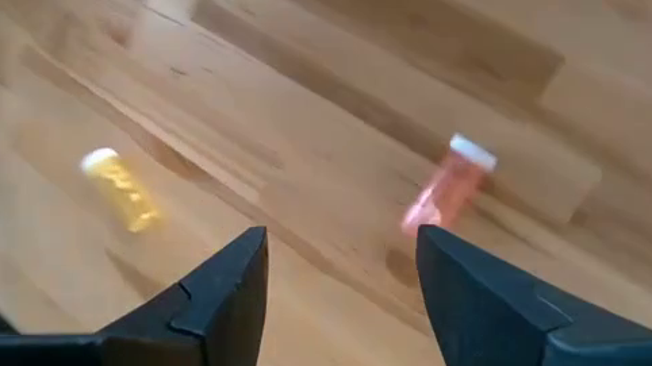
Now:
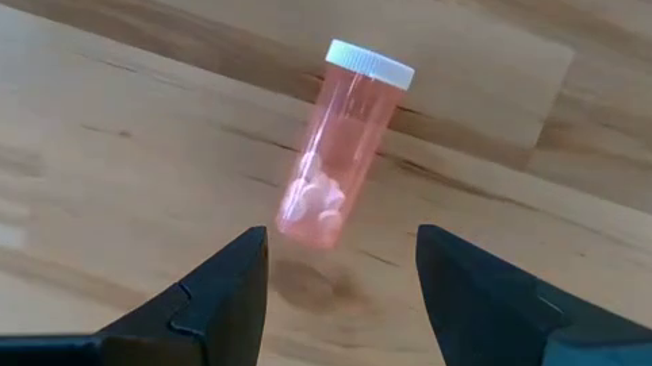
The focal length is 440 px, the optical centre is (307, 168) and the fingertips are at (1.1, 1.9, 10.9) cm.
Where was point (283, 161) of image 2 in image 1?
[412, 192]
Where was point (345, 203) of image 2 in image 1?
[441, 223]
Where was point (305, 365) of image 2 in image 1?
[394, 318]
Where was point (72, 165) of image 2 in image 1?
[296, 166]
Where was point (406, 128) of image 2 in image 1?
[493, 194]
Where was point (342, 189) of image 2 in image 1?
[441, 215]
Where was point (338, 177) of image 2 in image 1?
[441, 209]
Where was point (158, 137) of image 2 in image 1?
[346, 163]
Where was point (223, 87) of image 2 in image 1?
[390, 144]
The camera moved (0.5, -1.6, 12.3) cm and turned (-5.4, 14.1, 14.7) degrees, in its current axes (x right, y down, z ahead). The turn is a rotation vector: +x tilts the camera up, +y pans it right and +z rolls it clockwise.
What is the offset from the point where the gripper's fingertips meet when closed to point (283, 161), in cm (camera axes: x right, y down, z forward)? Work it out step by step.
In image 1: (412, 192)
Lens distortion: small
Without the rotation = (412, 192) rotated by (5.4, -14.1, -14.7) degrees = (300, 138)
Parallax in y = 138 - 161 = -23 px
Pixels from centre = 138 - 168 = -30 px
Depth = (focal length × move down - pixels from centre × move ahead) / parallax = (440 × (-1.6) - (-30) × 12.3) / (-23) = (-704 - (-369)) / (-23) = -335 / (-23) = 14.6 cm
Right of the camera = (x - centre x) × depth / focal length = (283 - 307) × 14.6 / 440 = -0.8 cm
Down from the camera = (y - centre y) × depth / focal length = (161 - 168) × 14.6 / 440 = -0.2 cm
Offset = (right, down, depth) - fingertips = (-0.8, -0.2, 14.6) - (1.1, 1.9, 10.9) = (-1.9, -2.1, 3.7) cm
If I closed now, would that point be between the fingertips? no
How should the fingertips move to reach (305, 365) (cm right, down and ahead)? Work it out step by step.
In image 1: (394, 318)
Lens distortion: small
Without the rotation = (394, 318) rotated by (5.4, -14.1, -14.7) degrees = (313, 258)
Parallax in y = 258 - 365 = -107 px
Pixels from centre = 258 - 168 = 90 px
Depth = (focal length × move down - pixels from centre × move ahead) / parallax = (440 × (-1.6) - 90 × 12.3) / (-107) = (-704 - 1107) / (-107) = -1811 / (-107) = 16.9 cm
Right of the camera = (x - centre x) × depth / focal length = (305 - 307) × 16.9 / 440 = -0.1 cm
Down from the camera = (y - centre y) × depth / focal length = (365 - 168) × 16.9 / 440 = 7.6 cm
Offset = (right, down, depth) - fingertips = (-0.1, 7.6, 16.9) - (1.1, 1.9, 10.9) = (-1.2, 5.7, 6.0) cm
If I closed now, would that point be between the fingertips? no
